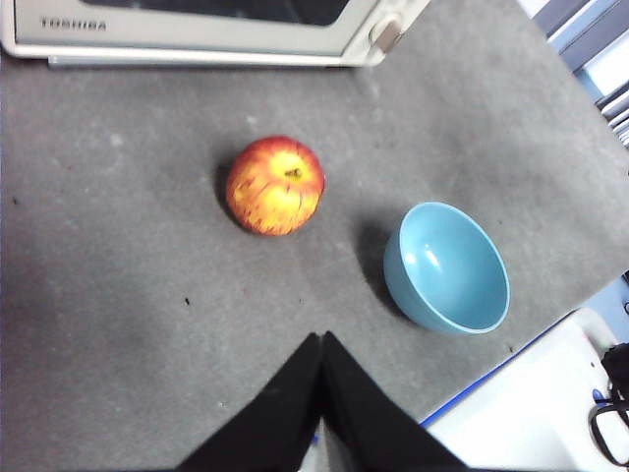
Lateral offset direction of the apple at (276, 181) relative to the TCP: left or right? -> Left, I think.
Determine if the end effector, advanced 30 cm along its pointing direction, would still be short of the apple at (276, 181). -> No
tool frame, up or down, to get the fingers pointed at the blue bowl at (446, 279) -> It's down in the gripper's frame.
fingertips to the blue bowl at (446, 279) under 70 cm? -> Yes
